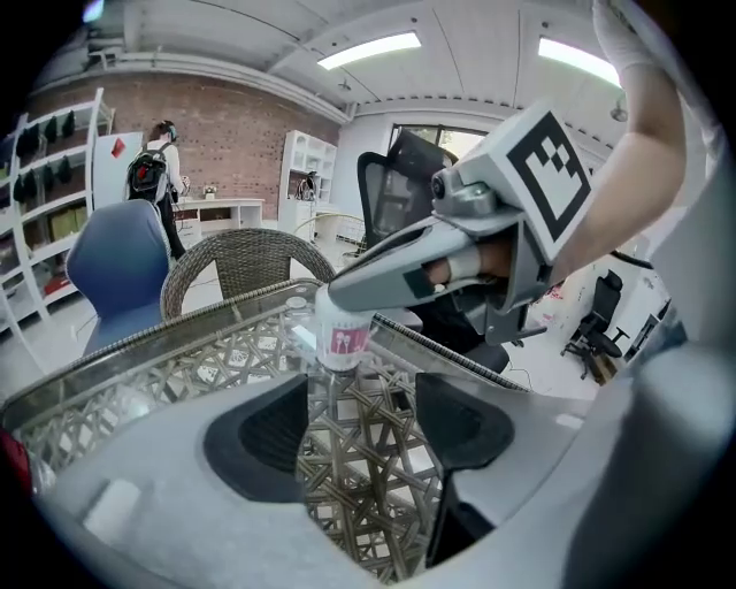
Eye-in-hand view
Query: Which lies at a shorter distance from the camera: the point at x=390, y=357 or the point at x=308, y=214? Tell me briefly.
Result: It looks like the point at x=390, y=357 is nearer.
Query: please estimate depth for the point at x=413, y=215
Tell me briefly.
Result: 0.65 m from the camera.
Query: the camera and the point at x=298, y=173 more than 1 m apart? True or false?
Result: True.
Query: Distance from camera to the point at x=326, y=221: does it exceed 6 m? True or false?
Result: False.
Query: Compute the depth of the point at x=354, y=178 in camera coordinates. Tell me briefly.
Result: 3.20 m or so.
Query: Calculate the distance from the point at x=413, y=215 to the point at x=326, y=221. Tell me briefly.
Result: Around 3.27 m, point to point.
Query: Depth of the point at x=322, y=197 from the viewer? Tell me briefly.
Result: Approximately 3.30 m.
